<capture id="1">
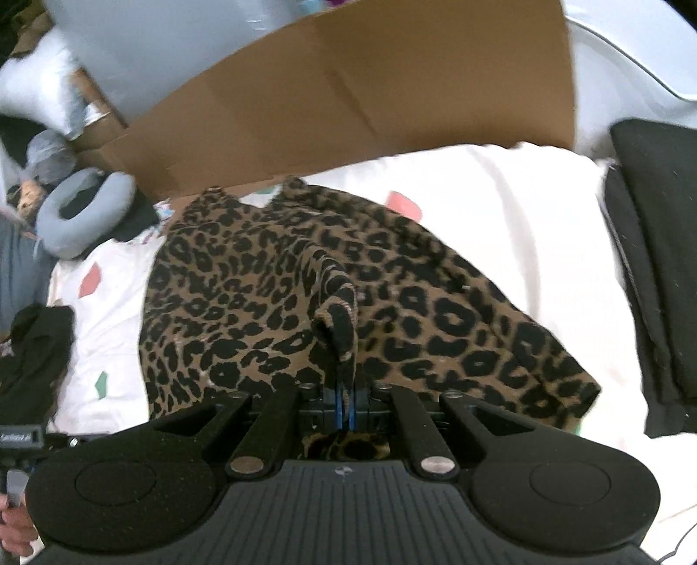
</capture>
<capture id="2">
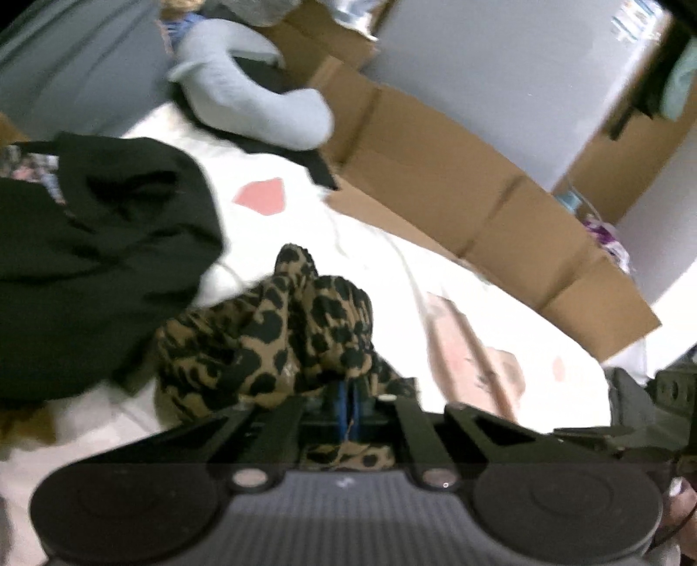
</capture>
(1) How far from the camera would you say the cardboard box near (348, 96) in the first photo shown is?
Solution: around 334 mm
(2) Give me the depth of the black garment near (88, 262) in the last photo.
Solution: around 162 mm
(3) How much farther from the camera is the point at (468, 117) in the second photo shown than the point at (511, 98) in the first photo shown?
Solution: 203 mm
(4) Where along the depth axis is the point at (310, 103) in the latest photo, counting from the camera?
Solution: around 429 mm
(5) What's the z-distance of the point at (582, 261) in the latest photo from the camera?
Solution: around 458 mm
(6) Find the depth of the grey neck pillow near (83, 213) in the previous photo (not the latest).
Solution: around 500 mm
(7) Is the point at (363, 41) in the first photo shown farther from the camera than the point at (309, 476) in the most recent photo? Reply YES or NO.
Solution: YES
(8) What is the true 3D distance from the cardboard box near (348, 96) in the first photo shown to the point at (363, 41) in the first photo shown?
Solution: around 87 mm
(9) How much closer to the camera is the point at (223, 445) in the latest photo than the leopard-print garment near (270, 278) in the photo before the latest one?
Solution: 232 mm
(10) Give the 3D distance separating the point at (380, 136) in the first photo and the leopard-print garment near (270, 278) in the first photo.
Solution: around 225 mm
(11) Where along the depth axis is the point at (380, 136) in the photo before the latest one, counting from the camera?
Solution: around 367 mm
